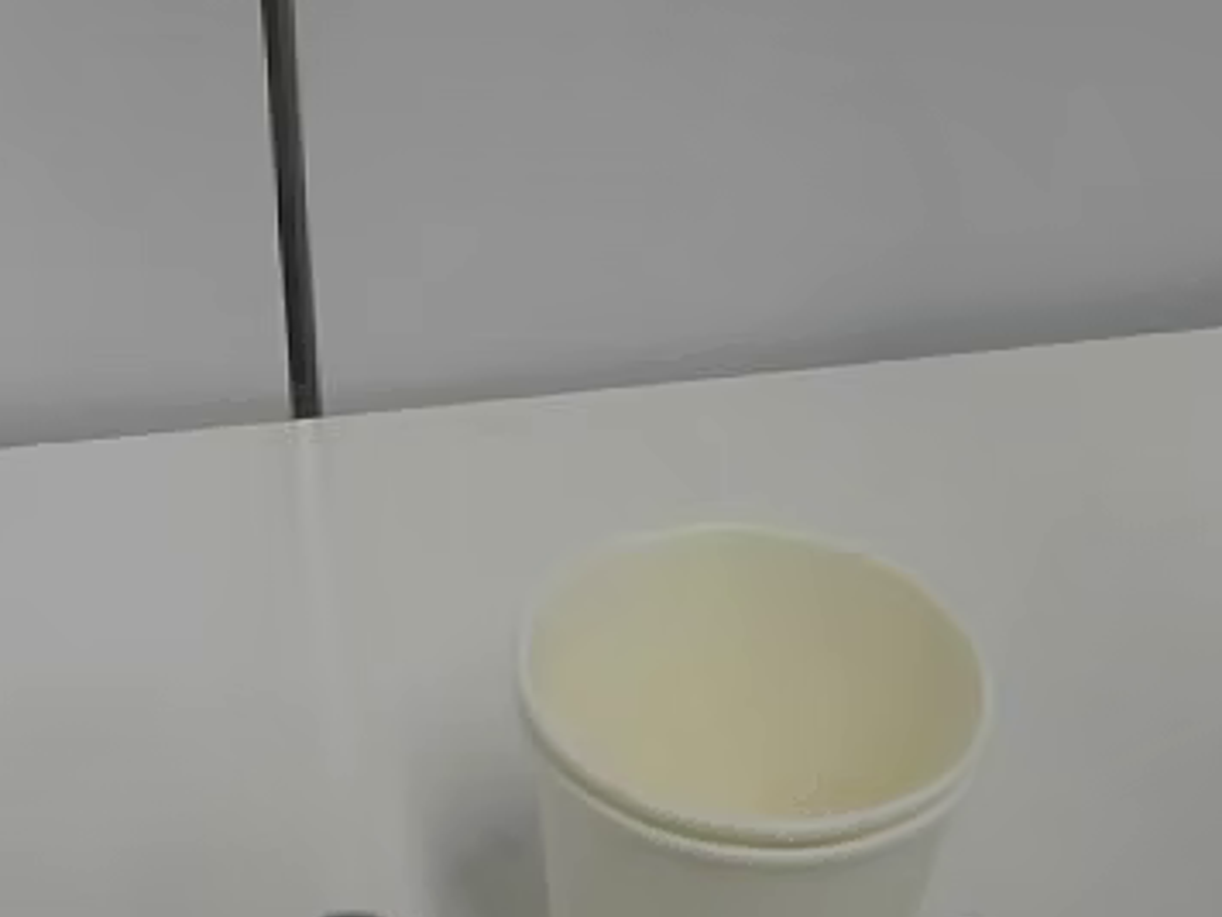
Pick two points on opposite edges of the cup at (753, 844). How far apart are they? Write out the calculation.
Actual size ~ 6.0 cm
Opposite edges: (546, 870), (941, 821)
Apparent size = sqrt((941 - 546)**2 + (870 - 821)**2) = 398 px
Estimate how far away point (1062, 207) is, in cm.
53.6
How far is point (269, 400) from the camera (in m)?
0.479
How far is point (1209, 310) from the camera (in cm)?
57.9
